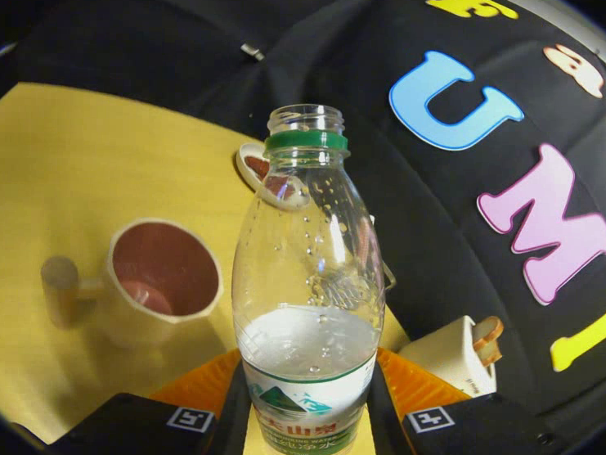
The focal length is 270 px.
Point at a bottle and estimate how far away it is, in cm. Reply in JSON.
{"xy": [307, 295], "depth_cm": 8.9}
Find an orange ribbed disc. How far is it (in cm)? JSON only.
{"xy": [204, 381], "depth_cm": 9.7}
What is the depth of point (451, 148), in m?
0.539
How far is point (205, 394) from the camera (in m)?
0.086
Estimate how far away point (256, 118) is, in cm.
82.3
